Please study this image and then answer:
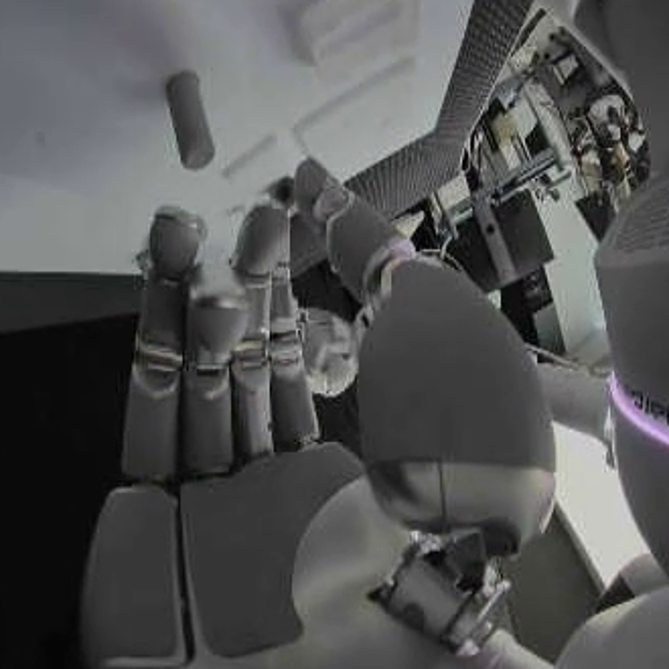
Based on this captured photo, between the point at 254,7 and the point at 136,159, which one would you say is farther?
the point at 136,159

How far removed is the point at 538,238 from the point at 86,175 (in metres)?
1.437

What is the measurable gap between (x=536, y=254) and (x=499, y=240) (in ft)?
0.610

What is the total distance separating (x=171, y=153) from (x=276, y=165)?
4.10 inches

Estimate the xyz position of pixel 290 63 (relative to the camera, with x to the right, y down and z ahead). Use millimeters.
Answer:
(-24, -124, 123)

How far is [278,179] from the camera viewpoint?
9.30 inches

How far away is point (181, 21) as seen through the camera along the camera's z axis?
0.219ft

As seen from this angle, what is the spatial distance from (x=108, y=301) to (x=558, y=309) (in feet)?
12.104

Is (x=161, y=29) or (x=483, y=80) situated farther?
(x=483, y=80)

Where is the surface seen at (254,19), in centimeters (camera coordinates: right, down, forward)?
(-3.6, -11.5, 8.6)

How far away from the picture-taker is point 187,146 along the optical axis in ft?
0.288

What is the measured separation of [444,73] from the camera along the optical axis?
19.0 centimetres

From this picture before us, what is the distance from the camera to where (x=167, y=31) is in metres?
0.066

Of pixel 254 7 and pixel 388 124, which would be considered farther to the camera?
pixel 388 124

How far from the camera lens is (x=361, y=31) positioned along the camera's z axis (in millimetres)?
119

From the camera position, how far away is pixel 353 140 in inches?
9.48

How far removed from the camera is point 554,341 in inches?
104.16

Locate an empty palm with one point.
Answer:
(236, 412)
